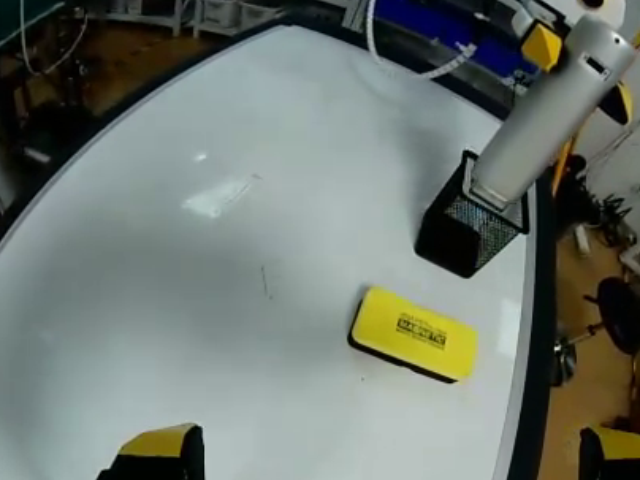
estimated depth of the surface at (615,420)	101 cm.
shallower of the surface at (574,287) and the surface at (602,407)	The surface at (602,407).
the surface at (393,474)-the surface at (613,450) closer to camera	The surface at (613,450).
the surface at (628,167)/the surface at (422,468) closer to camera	The surface at (422,468).
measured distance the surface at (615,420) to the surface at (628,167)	193 cm.
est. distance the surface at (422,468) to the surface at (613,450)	21 cm.
